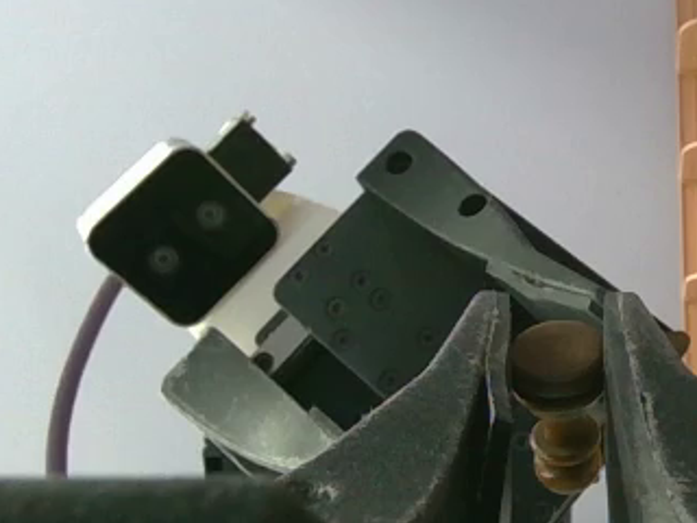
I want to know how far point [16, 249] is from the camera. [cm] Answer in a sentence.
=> In camera coordinates, point [16, 249] has a depth of 84.6 centimetres.
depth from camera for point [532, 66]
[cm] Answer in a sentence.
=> In this image, the depth of point [532, 66] is roughly 68.6 centimetres.
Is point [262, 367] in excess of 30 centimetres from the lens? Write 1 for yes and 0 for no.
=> 0
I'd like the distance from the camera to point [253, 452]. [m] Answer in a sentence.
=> From the viewpoint of this photo, point [253, 452] is 0.243 metres away.
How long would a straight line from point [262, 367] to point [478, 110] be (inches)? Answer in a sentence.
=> Going straight from point [262, 367] to point [478, 110] covers 19.0 inches.
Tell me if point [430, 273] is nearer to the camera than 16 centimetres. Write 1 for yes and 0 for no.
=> 0
